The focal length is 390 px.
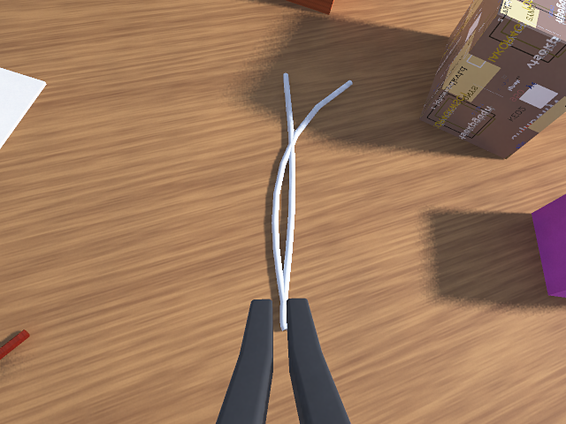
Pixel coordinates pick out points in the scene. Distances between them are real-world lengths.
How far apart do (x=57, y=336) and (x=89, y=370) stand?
2.3 centimetres

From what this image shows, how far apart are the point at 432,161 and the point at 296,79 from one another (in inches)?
4.21

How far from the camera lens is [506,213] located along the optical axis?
0.828 feet

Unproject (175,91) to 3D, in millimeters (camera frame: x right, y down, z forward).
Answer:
(-69, -78, 253)

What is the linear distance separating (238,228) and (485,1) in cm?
20.5

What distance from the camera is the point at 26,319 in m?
0.186

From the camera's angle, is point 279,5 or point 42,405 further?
point 279,5

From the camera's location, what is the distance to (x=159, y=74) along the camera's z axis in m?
0.256

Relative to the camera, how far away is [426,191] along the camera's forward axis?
0.250 metres

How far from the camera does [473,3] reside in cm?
27.8

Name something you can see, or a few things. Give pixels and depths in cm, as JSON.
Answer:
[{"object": "box", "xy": [501, 74], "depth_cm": 22.1}]

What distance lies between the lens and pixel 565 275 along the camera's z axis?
22.2 centimetres

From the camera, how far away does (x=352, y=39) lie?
0.297m

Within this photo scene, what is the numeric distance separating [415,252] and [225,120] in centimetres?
14.2

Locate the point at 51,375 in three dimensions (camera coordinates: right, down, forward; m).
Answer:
(-0.105, 0.074, 0.178)

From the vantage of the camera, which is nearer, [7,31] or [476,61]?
[476,61]

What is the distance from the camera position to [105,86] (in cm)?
24.7

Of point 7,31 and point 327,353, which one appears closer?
point 327,353
